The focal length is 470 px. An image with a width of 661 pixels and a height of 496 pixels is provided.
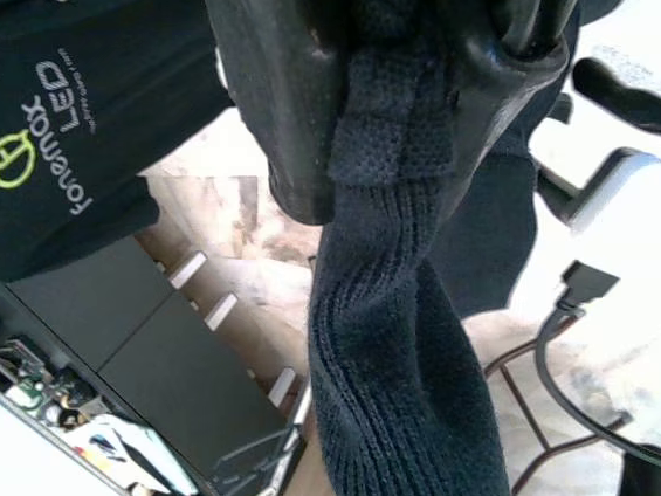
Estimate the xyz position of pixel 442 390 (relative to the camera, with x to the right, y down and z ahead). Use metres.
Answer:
(0.019, 0.025, 0.080)

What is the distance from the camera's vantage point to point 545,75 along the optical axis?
0.061m

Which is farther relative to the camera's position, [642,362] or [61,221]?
[642,362]

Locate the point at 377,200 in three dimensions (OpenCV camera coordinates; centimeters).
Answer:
(0.6, -0.6, 6.1)

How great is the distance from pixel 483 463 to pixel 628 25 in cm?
89.9

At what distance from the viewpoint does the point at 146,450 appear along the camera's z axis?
120.0cm

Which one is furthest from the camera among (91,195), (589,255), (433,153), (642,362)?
(642,362)

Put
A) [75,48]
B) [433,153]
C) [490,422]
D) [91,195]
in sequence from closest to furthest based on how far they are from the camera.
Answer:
[433,153] → [490,422] → [75,48] → [91,195]

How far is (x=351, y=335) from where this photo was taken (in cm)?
6.7

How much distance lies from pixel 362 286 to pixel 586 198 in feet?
0.539

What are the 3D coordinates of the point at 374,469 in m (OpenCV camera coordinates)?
(0.006, 0.032, 0.066)

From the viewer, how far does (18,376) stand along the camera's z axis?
1219mm

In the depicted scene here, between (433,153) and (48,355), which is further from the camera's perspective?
(48,355)

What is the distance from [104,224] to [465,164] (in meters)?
0.823

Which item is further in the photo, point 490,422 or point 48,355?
point 48,355

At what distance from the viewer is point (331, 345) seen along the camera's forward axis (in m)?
0.067

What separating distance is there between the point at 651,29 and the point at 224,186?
99.3 centimetres

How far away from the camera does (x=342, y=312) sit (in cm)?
6.6

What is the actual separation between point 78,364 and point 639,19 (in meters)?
1.300

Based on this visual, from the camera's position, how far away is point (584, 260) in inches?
7.67

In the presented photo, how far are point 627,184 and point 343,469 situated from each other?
0.167 meters

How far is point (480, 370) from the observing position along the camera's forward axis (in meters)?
0.094

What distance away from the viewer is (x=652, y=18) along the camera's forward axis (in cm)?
71.9
